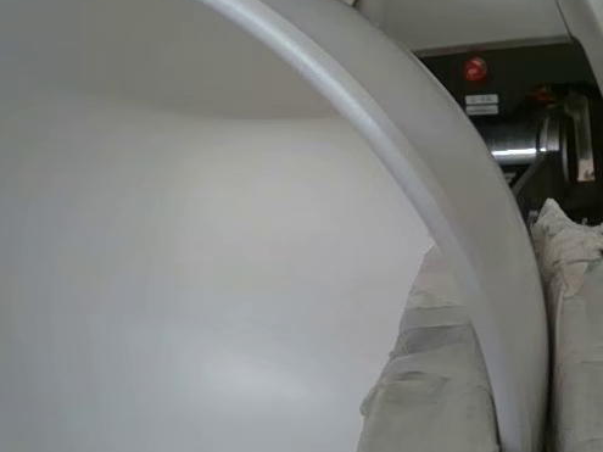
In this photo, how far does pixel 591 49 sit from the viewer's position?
0.895 meters

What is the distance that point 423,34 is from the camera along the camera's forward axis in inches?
39.09

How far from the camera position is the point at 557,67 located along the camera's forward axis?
0.935 m

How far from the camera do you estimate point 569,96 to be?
0.974 m
